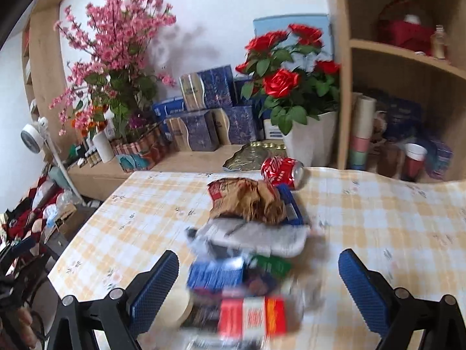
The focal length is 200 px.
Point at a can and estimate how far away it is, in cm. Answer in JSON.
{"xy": [283, 171], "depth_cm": 47.8}
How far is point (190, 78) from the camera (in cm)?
62.8
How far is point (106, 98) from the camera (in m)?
0.666
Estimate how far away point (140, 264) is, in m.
0.355
